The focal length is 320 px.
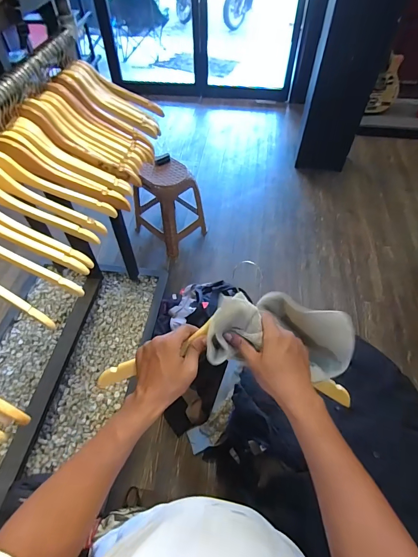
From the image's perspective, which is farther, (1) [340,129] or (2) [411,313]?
(1) [340,129]

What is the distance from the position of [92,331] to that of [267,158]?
1.959 metres

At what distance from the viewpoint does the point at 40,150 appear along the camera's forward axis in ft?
2.215

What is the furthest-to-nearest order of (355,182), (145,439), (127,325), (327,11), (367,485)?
1. (355,182)
2. (327,11)
3. (127,325)
4. (145,439)
5. (367,485)

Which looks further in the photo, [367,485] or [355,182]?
[355,182]

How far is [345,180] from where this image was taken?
7.944 ft

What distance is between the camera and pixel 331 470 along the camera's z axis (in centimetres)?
38.3

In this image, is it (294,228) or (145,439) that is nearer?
(145,439)

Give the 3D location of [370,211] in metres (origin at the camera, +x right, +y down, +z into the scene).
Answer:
(1.126, -0.468, 2.237)

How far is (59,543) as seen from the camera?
362 mm

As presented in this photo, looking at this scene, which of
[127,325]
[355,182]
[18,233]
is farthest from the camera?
[355,182]

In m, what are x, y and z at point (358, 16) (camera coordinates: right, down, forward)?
(0.843, -1.475, 1.823)

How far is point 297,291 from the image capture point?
74.32 inches

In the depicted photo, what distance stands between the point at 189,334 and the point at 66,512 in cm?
26.5

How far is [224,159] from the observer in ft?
8.489

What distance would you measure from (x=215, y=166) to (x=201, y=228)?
28.15 inches

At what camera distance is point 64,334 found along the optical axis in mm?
1528

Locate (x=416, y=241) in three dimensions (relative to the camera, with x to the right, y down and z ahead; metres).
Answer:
(1.339, -0.241, 2.078)

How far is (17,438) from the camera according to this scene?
128.1 centimetres

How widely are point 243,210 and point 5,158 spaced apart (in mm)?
1775

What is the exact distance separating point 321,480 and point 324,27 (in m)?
2.532

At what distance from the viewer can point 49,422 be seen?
4.448 ft

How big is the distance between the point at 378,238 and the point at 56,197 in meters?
2.022
